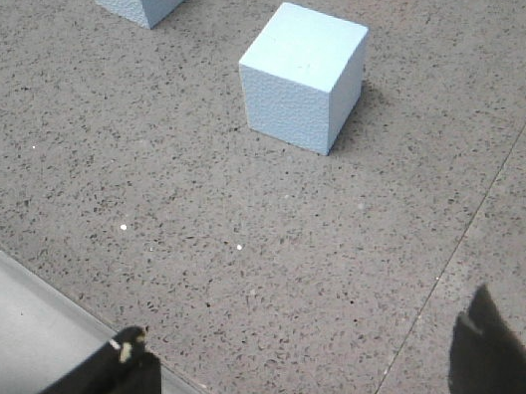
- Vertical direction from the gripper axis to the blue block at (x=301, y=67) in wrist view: up
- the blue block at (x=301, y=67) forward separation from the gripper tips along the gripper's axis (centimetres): 20.0
